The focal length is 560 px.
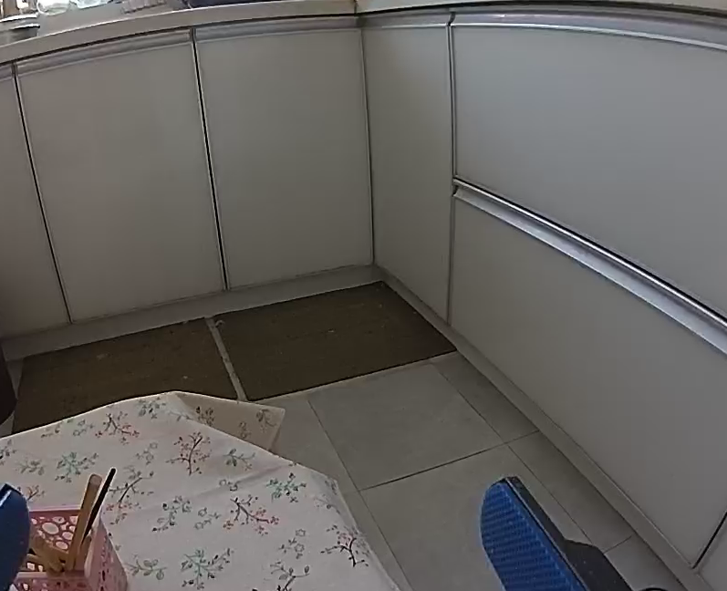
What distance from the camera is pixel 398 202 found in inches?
52.72

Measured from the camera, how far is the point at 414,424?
1063 mm

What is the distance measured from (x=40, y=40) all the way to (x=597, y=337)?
1.205 metres

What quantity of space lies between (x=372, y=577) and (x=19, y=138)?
1.132 metres

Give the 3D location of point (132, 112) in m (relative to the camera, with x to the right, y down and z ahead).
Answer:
(-0.496, -0.417, 1.130)

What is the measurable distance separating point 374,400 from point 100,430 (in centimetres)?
62.1

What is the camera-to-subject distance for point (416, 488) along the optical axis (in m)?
0.910

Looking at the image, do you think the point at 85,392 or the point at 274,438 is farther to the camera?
the point at 85,392

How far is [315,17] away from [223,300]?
751 millimetres

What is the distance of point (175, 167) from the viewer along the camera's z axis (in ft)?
4.011

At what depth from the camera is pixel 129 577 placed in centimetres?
44.4

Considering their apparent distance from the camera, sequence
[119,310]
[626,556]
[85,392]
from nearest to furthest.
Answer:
[626,556] < [85,392] < [119,310]

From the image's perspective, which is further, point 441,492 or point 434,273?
point 434,273

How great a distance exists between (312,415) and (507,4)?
0.829 m

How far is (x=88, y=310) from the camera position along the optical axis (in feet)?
4.172

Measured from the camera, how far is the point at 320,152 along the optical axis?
135.5cm

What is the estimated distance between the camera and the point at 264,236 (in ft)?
4.552

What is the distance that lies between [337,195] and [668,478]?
3.363 feet

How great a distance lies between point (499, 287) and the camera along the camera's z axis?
102.0 cm

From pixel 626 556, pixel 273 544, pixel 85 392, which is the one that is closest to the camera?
pixel 273 544

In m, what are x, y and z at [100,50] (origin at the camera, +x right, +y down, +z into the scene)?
(-0.544, -0.547, 1.044)

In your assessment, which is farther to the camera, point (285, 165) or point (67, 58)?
point (285, 165)

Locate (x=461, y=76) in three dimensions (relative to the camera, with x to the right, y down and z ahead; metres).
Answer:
(0.189, -0.397, 0.964)
